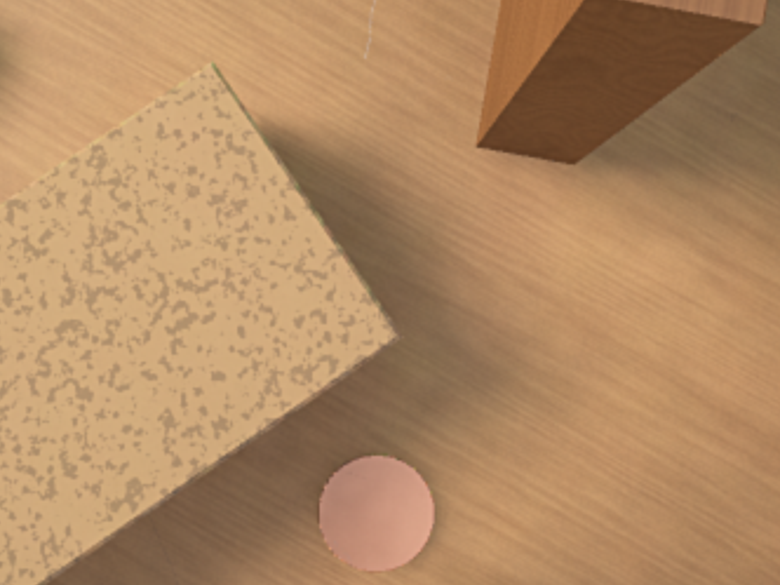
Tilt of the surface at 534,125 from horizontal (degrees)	90°
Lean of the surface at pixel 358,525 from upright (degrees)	90°
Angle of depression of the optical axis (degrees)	85°
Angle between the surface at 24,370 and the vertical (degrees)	90°
